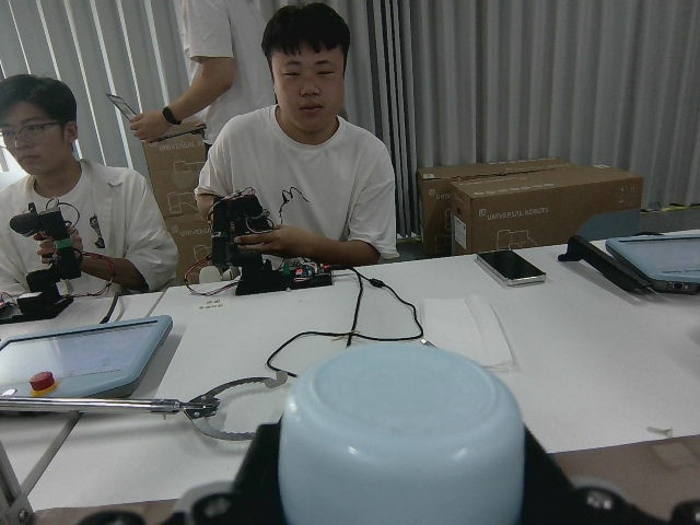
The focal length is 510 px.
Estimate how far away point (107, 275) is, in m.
1.202
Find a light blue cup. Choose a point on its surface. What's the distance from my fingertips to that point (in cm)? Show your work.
Where the fingertips would meet: pixel (389, 445), depth ≈ 16.0 cm
Light blue cup: pixel (401, 434), depth ≈ 10.4 cm
Ahead = object depth − fingertip depth = 10.4 − 16.0 = -5.6 cm
Right of the fingertips ≈ -0.2 cm
Down from the fingertips ≈ -2.2 cm
Total distance = √(ahead² + right² + down²) = √((-5.6)² + (-0.2)² + (-2.2)²) = 6.0 cm
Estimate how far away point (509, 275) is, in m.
0.978
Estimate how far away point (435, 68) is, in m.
3.158
